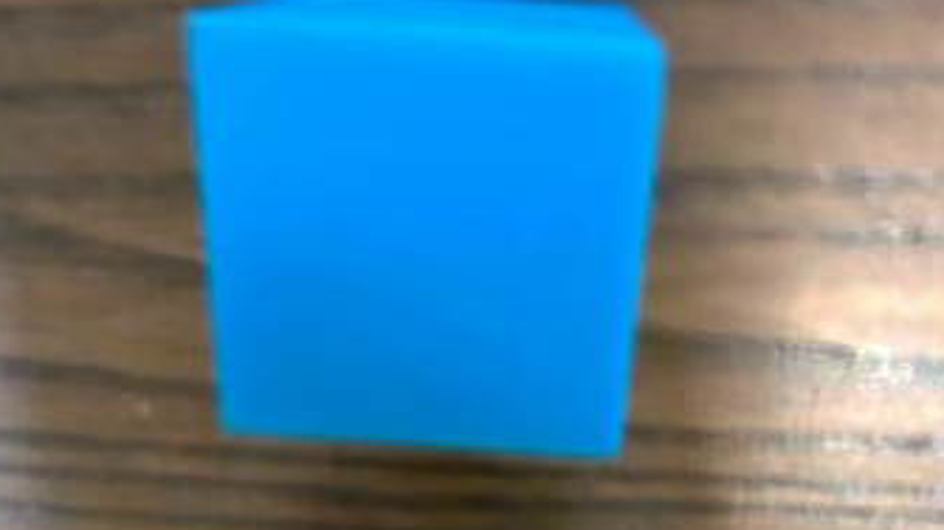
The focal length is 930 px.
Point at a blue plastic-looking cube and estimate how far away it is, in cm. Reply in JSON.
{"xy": [432, 125], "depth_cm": 5.4}
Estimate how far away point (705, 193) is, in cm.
8.2
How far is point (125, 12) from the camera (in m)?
0.08
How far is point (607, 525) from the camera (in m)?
0.10
